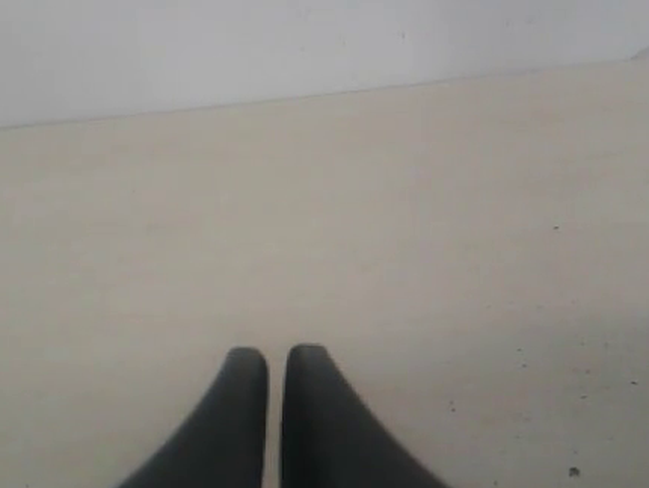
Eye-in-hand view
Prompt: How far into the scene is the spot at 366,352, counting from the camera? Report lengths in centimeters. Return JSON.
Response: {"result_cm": 33.8}

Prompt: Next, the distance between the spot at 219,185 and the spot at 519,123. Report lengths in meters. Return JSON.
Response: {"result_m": 0.203}

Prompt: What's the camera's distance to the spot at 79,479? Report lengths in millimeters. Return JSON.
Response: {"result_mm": 288}

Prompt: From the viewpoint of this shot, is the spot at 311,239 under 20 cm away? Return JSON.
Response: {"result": false}

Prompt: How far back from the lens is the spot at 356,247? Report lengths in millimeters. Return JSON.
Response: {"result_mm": 398}

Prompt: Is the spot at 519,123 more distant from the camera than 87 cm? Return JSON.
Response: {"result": false}

